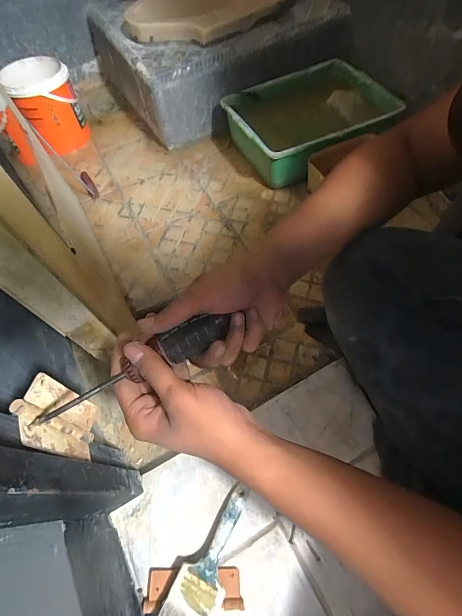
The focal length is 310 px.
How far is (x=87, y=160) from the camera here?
3.018 ft

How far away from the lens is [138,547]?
0.428 meters

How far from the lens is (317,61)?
87.4 cm

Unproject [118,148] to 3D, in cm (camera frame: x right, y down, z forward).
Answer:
(-34.7, -49.0, 95.8)

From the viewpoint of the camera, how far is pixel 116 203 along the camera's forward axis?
2.773ft

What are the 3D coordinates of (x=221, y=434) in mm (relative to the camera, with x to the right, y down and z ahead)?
(-8, 105, 259)

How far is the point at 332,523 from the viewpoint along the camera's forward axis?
0.240 metres

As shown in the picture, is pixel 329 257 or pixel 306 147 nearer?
pixel 329 257

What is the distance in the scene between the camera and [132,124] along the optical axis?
3.340ft

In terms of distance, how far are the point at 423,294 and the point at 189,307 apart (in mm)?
231

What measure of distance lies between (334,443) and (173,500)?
0.835 feet

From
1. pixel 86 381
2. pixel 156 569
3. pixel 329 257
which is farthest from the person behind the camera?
pixel 86 381

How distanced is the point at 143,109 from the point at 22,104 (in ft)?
1.029

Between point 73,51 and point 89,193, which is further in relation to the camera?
point 73,51

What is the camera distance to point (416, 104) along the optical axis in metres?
0.773

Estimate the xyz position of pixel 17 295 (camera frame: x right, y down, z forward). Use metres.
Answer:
(-0.179, -0.011, 0.261)

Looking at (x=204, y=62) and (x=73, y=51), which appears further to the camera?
(x=73, y=51)

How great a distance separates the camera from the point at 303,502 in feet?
0.816

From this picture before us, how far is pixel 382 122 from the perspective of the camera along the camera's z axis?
73.4cm

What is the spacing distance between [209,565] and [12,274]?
414mm

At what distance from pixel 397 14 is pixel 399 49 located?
7.1 cm

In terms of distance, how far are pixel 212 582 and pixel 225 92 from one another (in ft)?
3.367

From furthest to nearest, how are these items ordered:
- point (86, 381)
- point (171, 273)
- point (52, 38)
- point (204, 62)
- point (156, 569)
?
1. point (52, 38)
2. point (204, 62)
3. point (171, 273)
4. point (86, 381)
5. point (156, 569)
